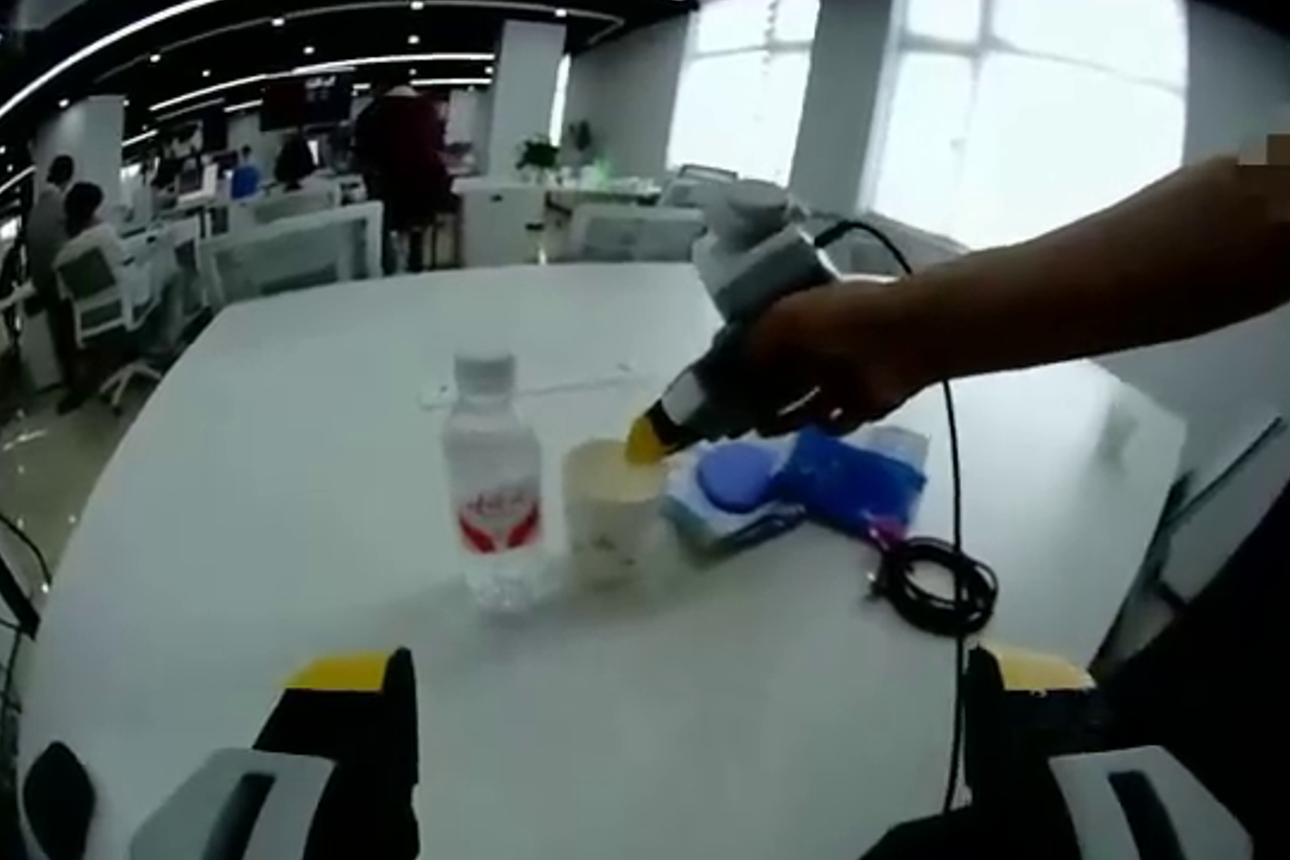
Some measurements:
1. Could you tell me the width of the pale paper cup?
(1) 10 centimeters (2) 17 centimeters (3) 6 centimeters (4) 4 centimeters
(3) 6 centimeters
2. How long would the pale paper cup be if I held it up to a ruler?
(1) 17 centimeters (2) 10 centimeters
(2) 10 centimeters
